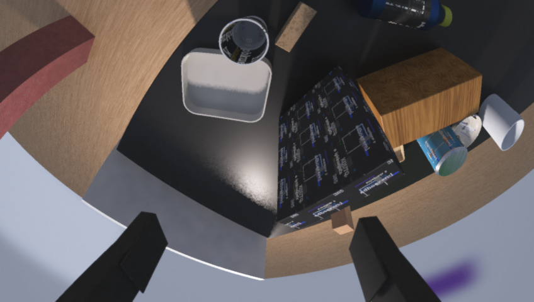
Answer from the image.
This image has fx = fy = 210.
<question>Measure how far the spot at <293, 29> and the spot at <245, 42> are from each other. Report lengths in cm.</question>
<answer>6.8</answer>
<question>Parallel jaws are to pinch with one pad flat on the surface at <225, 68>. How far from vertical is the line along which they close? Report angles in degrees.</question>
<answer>0</answer>
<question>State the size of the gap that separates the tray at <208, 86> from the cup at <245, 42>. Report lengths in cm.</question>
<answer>1.4</answer>
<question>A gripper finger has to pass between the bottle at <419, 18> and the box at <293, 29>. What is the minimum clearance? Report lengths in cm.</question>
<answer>5.4</answer>
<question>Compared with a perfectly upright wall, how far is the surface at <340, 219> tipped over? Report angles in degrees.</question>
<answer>0</answer>
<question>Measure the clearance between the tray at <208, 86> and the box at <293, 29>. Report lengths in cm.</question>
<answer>3.0</answer>
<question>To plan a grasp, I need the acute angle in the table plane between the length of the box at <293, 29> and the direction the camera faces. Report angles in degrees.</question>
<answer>26</answer>
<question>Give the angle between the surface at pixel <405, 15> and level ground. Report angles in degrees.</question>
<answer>31</answer>
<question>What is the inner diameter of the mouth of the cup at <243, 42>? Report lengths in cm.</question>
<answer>4.7</answer>
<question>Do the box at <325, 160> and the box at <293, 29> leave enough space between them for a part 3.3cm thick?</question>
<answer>Yes</answer>
